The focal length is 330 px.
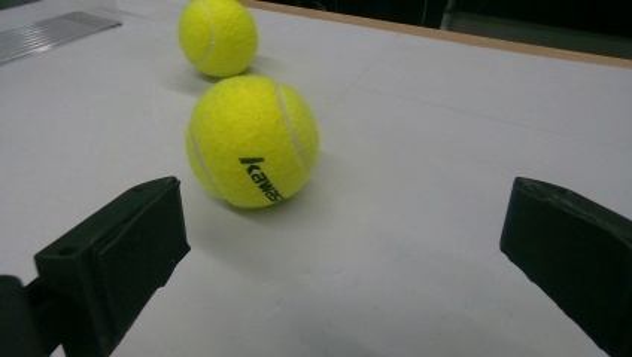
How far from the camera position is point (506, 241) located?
0.088 meters

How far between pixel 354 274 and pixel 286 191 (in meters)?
0.050

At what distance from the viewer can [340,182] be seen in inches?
7.68

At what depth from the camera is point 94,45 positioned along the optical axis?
350 mm

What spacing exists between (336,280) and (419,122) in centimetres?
14.6

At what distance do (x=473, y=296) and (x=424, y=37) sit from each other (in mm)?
315

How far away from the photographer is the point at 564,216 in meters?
0.071

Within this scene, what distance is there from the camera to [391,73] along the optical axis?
0.301 metres

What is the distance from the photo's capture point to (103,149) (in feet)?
0.709

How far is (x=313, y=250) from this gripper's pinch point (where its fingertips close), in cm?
5.7

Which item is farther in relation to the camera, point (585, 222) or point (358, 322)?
point (358, 322)

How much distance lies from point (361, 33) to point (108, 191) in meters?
0.314

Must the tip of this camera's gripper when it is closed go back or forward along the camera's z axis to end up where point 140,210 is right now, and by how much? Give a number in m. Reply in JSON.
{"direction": "back", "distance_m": 0.042}

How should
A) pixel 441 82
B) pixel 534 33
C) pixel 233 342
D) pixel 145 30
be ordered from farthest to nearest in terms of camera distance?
pixel 534 33 > pixel 145 30 > pixel 441 82 > pixel 233 342

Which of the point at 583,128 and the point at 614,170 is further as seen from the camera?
the point at 583,128

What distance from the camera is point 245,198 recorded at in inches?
5.89

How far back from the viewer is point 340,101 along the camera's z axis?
0.863ft

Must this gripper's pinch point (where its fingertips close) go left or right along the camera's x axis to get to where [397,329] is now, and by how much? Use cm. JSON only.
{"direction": "right", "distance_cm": 2.5}

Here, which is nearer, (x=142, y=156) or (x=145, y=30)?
(x=142, y=156)

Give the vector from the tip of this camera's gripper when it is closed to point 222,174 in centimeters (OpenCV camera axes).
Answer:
(-4.9, -0.8, 2.9)

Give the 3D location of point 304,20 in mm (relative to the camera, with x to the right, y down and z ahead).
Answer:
(-14, -204, 416)

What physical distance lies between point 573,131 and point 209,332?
0.272m

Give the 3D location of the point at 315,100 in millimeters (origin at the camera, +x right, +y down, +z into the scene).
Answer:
(0, -64, 264)

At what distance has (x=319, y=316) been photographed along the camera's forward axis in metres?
0.136

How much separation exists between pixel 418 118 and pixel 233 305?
18.6cm

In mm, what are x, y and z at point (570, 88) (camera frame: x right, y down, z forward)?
(223, -79, 281)

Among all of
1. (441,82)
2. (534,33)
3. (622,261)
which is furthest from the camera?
(534,33)
